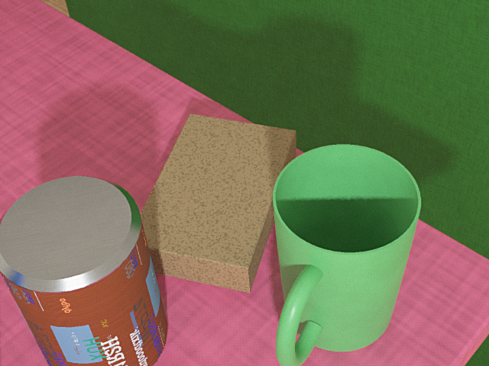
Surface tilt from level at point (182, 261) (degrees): 90°
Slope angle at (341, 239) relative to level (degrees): 87°
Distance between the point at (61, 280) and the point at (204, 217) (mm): 143 mm
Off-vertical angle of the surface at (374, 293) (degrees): 3°
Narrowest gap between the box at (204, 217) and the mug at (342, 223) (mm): 20 mm
